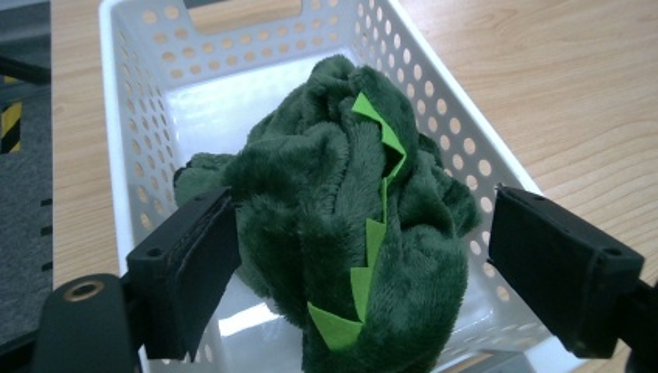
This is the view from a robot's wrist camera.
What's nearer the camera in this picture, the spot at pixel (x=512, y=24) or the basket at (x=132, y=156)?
basket at (x=132, y=156)
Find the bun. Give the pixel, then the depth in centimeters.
not in view
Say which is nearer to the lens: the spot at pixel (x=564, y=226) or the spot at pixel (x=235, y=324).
spot at pixel (x=564, y=226)
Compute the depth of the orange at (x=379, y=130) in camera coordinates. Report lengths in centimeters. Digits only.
orange not found
